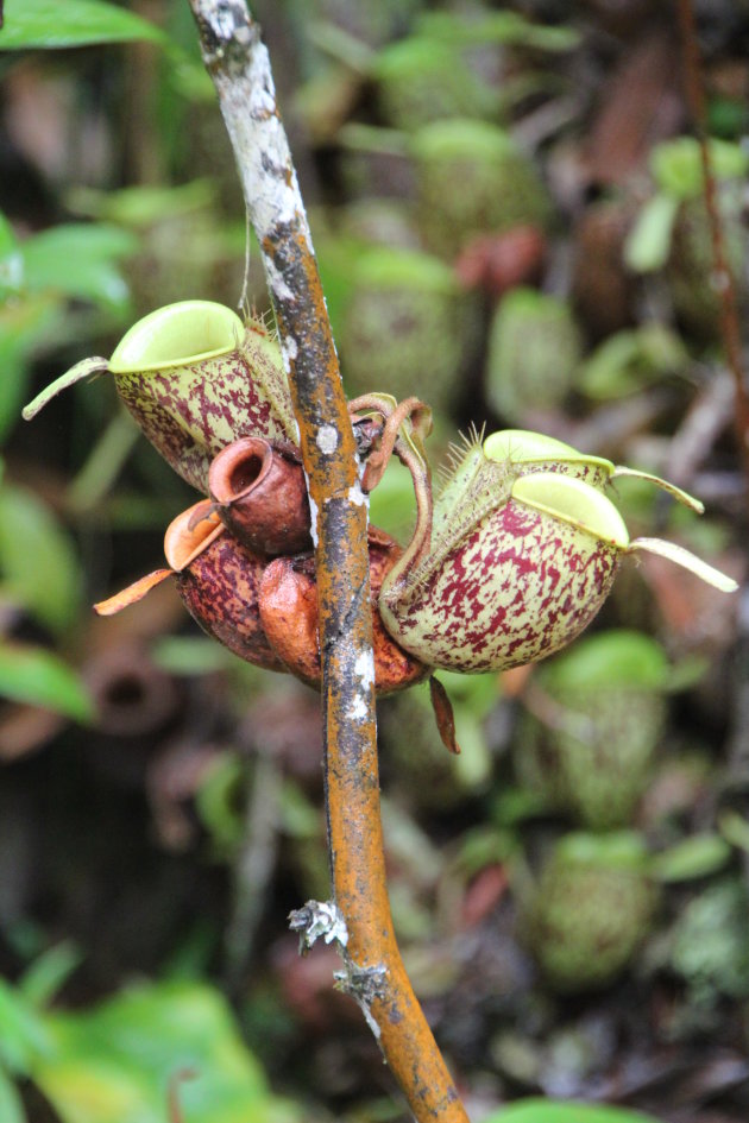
1. Could you estimate how far the pitcher mouth @ (177, 338) is from the camera?
Approximately 34.8 cm
